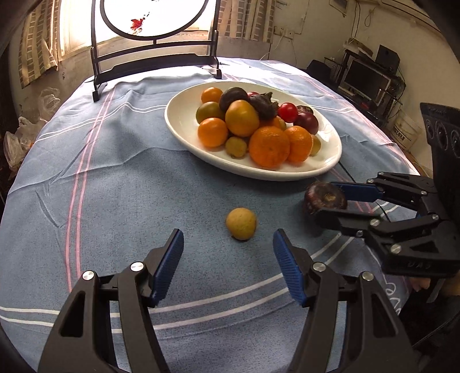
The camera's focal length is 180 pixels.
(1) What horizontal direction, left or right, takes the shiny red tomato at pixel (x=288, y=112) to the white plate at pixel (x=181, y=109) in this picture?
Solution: Left.
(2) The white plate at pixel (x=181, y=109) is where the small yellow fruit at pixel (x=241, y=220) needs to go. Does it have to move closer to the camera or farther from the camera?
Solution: Farther.
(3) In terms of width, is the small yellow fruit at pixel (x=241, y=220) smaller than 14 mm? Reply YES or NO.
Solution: NO.
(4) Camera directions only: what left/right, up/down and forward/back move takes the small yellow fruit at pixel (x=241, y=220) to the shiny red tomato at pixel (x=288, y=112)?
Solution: Right 76 mm; up 135 mm; forward 91 mm.
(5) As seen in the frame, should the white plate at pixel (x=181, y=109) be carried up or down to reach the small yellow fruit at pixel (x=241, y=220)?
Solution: Down.
